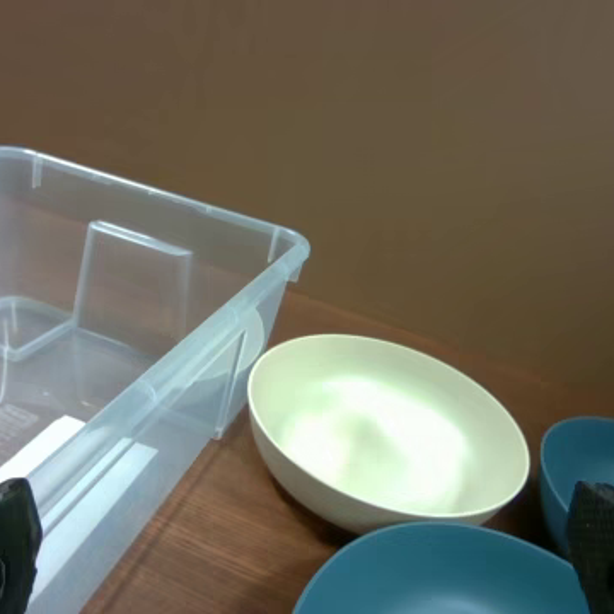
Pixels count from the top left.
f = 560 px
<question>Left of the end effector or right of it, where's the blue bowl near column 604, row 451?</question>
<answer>right</answer>
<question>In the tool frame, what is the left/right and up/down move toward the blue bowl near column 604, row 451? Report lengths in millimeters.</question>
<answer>230 mm right, 220 mm down</answer>
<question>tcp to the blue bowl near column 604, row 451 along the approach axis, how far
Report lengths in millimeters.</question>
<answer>285 mm</answer>
